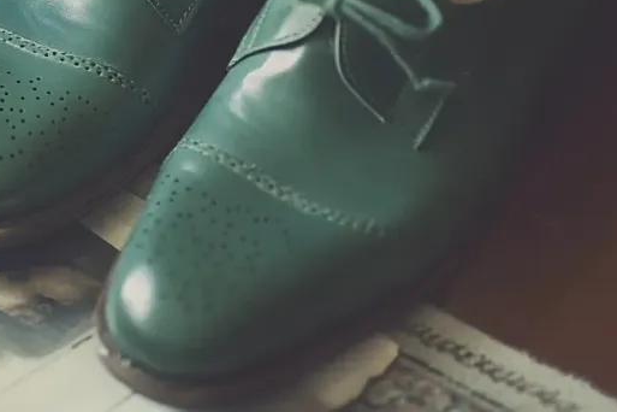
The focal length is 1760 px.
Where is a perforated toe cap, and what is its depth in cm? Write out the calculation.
Location: (223, 274)
Edges: (105, 306), (366, 235)
Size in the image = sqrt((366 - 105)**2 + (306 - 235)**2) = 270 px
Actual size ~ 8.7 cm
Depth = focal length * actual size / size in the image = 1760 * 8.7 / 270 = 56.7 cm
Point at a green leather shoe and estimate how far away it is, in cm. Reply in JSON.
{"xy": [362, 103], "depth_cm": 58.7}
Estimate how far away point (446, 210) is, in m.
0.593
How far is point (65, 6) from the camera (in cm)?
63.3
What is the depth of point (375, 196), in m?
0.581
